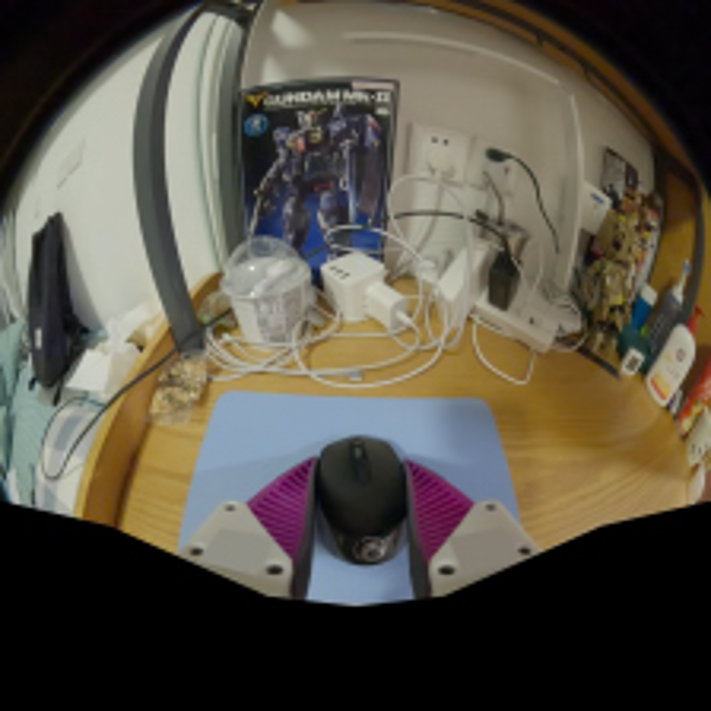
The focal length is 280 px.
Measured from the camera, the farther of the spot at pixel (x=255, y=258) and the spot at pixel (x=420, y=518) is the spot at pixel (x=255, y=258).
Measured in 3D, the distance from the spot at pixel (x=147, y=198) to the spot at pixel (x=182, y=445) is 227 millimeters.
The spot at pixel (x=147, y=198) lies at roughly 157 millimeters from the camera.
In the depth comparison of the spot at pixel (x=541, y=306) and the spot at pixel (x=144, y=461), the closer one is the spot at pixel (x=144, y=461).
Comparing the spot at pixel (x=182, y=445) with the spot at pixel (x=442, y=388), the object at greater depth is the spot at pixel (x=442, y=388).
